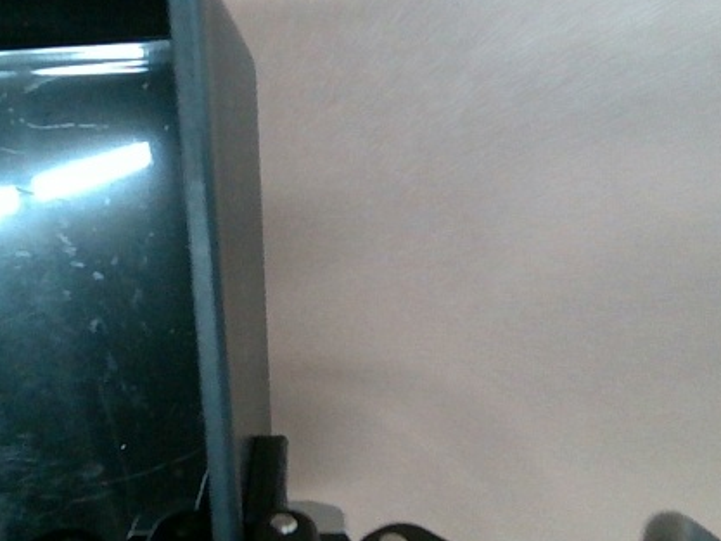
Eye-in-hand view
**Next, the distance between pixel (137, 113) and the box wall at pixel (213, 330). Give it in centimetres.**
11.5 centimetres or so.

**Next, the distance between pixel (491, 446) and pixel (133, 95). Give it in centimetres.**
17.7 centimetres or so.

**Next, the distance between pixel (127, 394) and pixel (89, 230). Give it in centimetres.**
5.5 centimetres or so.

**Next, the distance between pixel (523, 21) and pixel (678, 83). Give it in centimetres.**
5.8 centimetres or so.

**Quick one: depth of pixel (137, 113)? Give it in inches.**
7.6 inches or so.

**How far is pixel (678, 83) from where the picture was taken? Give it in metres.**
About 0.235 metres from the camera.

